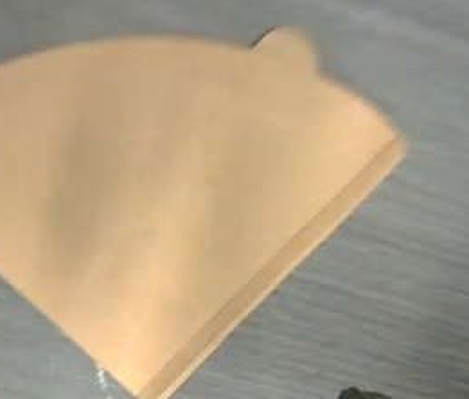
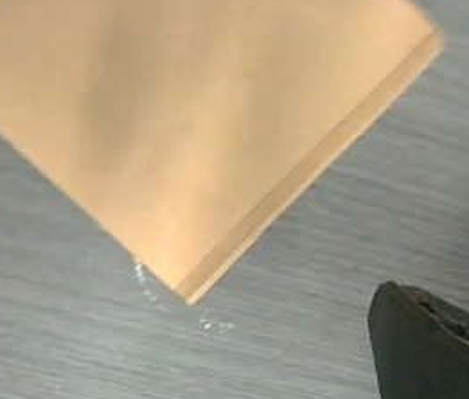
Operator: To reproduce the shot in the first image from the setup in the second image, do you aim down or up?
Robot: Up.
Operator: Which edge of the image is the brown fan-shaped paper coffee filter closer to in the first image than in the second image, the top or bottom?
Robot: Bottom.
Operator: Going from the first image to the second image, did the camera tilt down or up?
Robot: Down.
